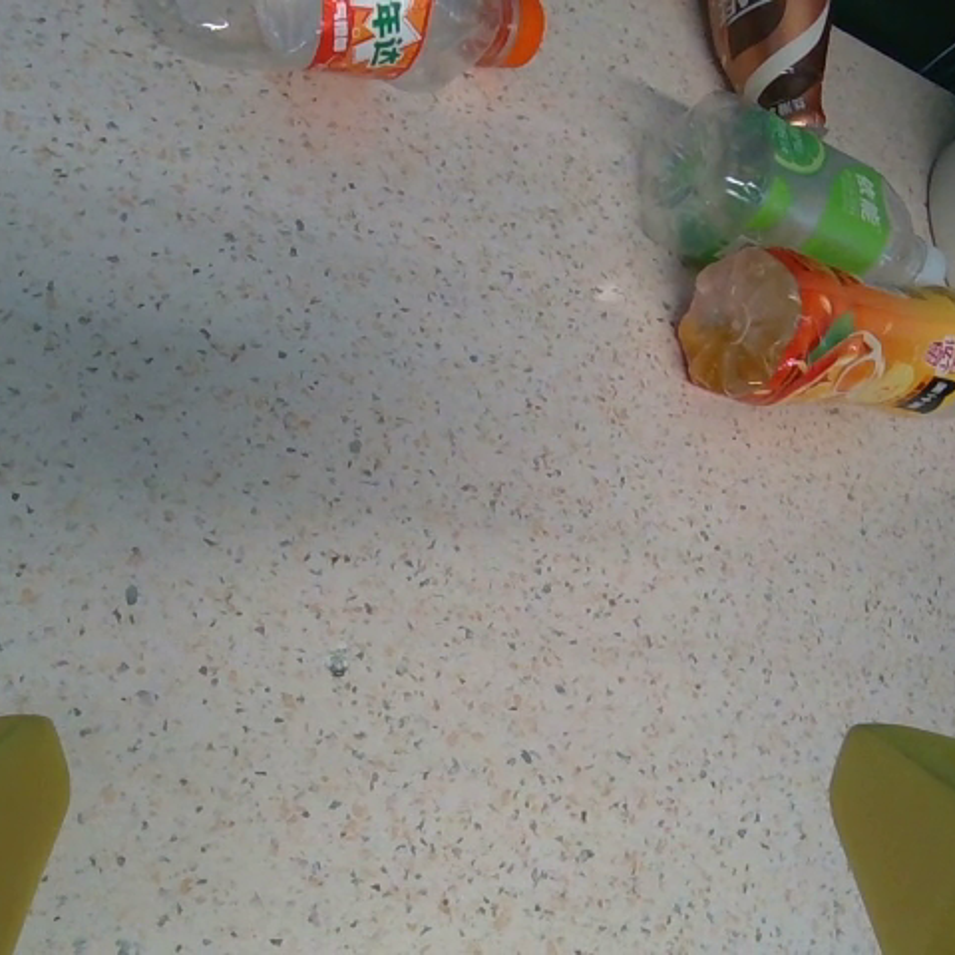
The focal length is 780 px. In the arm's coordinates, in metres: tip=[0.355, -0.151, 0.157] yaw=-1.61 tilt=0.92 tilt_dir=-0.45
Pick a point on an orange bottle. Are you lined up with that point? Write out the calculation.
Orange bottle: pixel (778, 329)
Spot straight below the gripper: (207, 756)
Offset right in the picture ≈ 0.185 m
Offset up in the picture ≈ 0.155 m
Picture right, in the arm's axes = (cos(yaw), sin(yaw)) = (cos(-1.61), sin(-1.61)) = (-0.039, -0.999)
Picture up, in the arm's axes = (-sin(yaw), cos(yaw)) = (0.999, -0.039)
Move = offset right × picture right + offset up × picture up = 0.185 × (-0.039, -0.999) + 0.155 × (0.999, -0.039) = (0.148, -0.191) m
New position = tip + move = (0.355, -0.151) + (0.148, -0.191) = (0.503, -0.342) m
Length of the move = √(0.148² + (-0.191)²) = 0.242 m
Lined up (within 0.02 m)? 0.242 ≥ 0.02, so no
